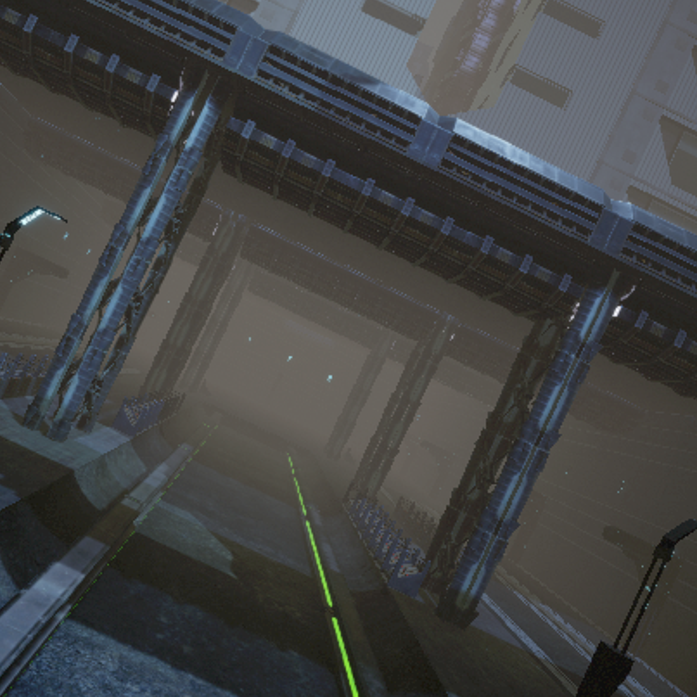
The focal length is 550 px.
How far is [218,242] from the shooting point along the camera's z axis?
3108 cm

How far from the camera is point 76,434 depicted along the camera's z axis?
17222 millimetres

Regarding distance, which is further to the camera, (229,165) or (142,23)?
(229,165)

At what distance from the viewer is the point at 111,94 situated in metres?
16.5

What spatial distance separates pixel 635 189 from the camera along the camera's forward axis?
46543mm

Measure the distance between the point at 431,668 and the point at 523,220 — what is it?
1264 centimetres

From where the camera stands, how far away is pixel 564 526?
36.3m

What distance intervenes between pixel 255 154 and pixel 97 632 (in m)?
13.5

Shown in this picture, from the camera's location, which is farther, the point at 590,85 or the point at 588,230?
the point at 590,85

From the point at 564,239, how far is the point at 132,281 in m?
13.1

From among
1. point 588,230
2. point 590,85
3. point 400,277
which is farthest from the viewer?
point 590,85

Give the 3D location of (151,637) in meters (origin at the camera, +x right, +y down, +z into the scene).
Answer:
(-3.91, 5.71, 10.34)

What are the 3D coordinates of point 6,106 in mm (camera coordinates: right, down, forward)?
(-17935, -12650, 27250)

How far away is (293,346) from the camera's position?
247 ft

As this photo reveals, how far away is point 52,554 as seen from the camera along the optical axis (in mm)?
11176

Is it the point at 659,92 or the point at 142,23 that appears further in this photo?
the point at 659,92

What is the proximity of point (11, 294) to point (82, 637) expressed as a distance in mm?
34236

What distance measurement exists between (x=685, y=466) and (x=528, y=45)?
33.0 meters

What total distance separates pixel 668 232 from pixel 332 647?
15479mm

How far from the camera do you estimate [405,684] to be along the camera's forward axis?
13.0 metres

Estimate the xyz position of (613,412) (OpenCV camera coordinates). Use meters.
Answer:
(15.13, 3.80, 34.40)

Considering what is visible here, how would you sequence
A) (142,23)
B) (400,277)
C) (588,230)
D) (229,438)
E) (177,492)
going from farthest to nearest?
(229,438), (400,277), (177,492), (588,230), (142,23)

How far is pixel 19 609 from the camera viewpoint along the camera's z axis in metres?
7.91
